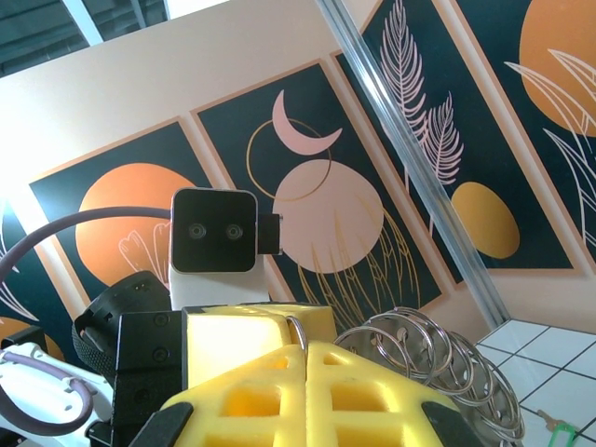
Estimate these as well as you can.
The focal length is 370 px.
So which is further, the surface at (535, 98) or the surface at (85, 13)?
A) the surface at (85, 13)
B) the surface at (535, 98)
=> A
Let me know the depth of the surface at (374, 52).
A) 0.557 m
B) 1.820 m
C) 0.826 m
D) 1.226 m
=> C
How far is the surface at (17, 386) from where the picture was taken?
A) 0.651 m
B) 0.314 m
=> B
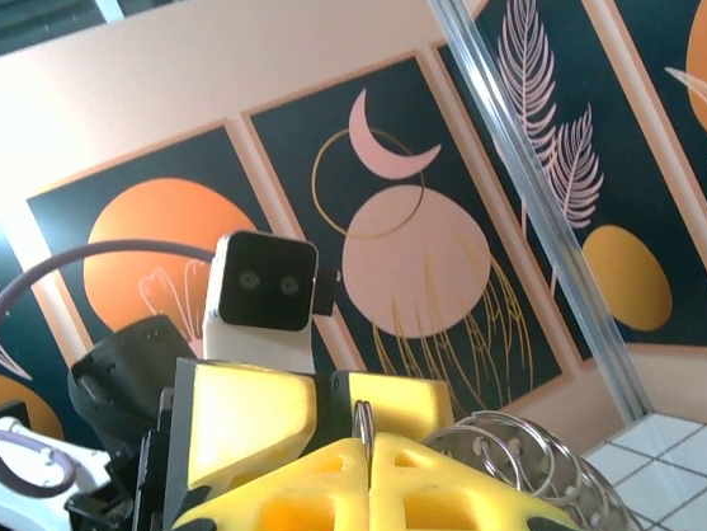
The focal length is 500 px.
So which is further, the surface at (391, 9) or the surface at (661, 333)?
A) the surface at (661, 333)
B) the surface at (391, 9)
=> B
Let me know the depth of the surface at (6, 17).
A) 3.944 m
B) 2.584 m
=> B
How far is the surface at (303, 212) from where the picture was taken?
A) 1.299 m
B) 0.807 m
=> B
